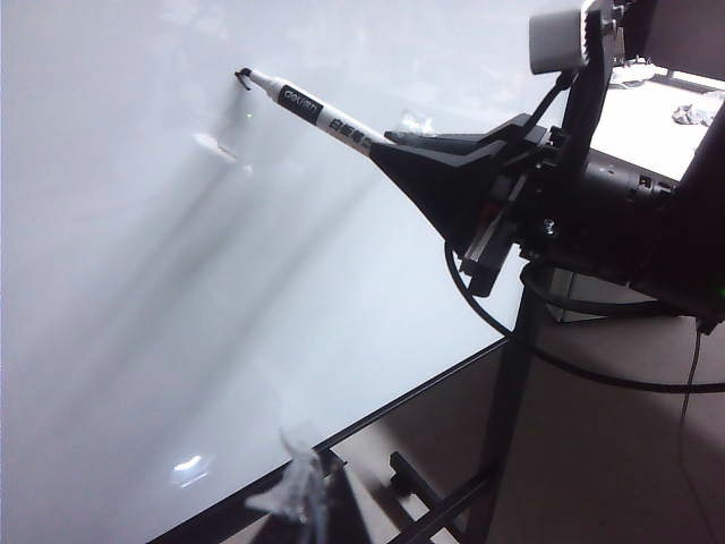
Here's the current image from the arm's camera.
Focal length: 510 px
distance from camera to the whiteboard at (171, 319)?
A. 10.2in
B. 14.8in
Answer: B
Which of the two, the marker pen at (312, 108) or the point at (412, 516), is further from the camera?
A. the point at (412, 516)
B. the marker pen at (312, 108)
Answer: A
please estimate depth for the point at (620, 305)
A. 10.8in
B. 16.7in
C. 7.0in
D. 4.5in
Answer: A
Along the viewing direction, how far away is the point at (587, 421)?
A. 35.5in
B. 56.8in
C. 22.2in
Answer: B
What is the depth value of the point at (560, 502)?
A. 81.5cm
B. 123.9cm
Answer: B
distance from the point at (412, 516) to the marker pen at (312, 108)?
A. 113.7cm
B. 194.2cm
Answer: A
